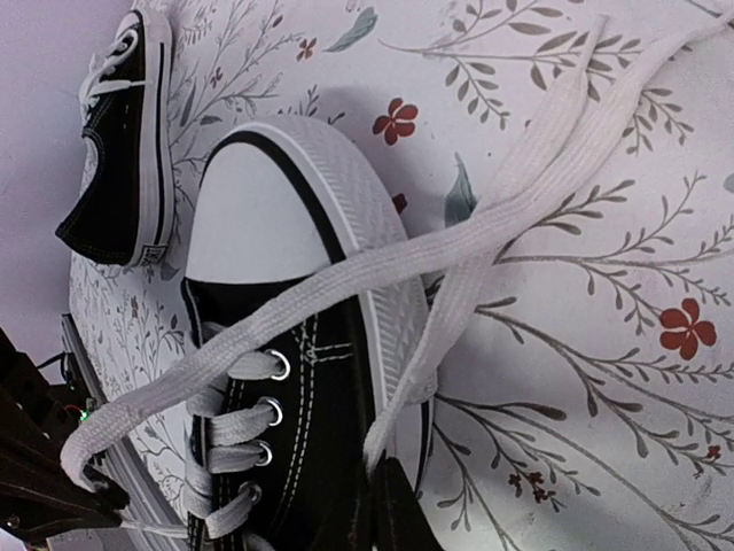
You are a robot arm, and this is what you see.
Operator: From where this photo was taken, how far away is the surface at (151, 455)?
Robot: Its depth is about 25.6 cm.
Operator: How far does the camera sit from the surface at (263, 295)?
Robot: Looks like 10.3 cm.
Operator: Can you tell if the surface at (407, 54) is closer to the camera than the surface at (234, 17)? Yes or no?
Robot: yes
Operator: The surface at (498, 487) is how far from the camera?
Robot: That's 9.6 cm.
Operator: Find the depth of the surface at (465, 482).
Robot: I'd say 10.2 cm.
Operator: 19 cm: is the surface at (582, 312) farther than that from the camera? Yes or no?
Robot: no
